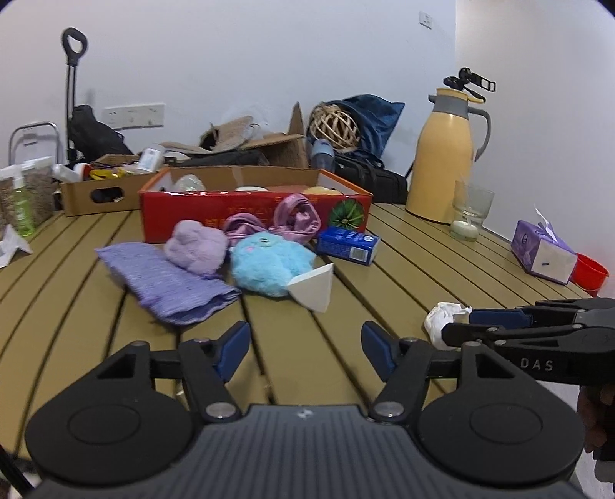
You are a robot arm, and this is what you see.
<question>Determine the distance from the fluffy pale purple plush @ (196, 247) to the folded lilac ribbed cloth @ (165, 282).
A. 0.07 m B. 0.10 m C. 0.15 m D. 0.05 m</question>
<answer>D</answer>
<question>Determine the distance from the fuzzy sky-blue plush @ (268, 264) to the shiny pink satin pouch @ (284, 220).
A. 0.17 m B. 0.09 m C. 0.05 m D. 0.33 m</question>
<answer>B</answer>
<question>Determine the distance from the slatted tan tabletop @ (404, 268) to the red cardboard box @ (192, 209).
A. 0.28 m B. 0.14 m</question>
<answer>A</answer>
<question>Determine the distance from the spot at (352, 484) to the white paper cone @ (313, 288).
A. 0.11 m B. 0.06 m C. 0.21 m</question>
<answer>C</answer>
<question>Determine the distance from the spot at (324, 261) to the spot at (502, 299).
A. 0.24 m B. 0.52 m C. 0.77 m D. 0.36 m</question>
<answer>A</answer>
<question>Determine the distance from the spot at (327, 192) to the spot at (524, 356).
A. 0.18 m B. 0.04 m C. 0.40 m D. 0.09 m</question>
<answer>C</answer>
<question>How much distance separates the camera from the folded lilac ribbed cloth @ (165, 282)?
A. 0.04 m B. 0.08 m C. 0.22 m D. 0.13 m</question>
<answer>C</answer>
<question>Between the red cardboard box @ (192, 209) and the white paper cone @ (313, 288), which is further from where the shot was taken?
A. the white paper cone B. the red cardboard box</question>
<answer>B</answer>
